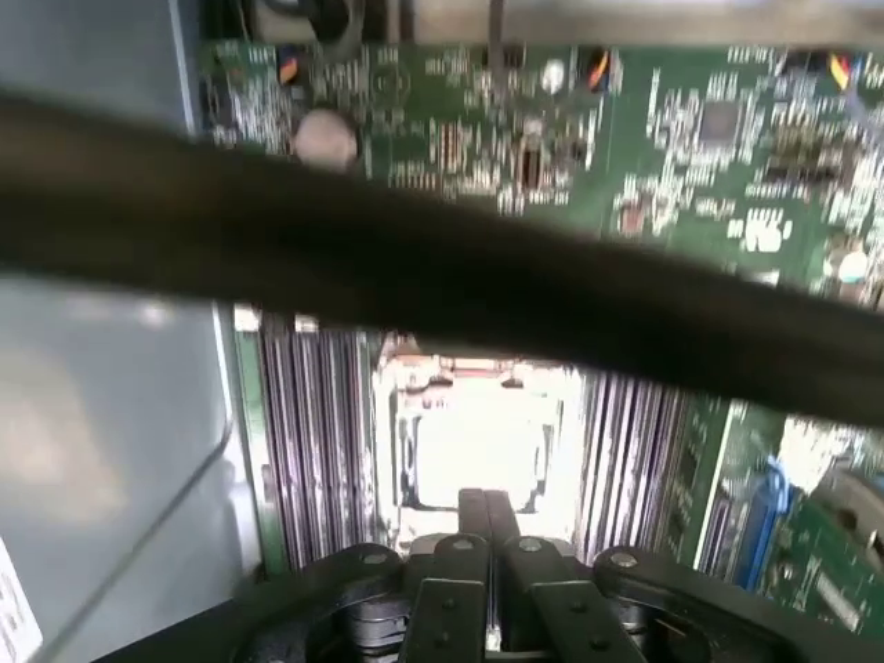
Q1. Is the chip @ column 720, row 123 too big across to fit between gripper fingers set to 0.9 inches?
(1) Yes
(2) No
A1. 2

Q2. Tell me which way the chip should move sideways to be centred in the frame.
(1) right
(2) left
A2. 2

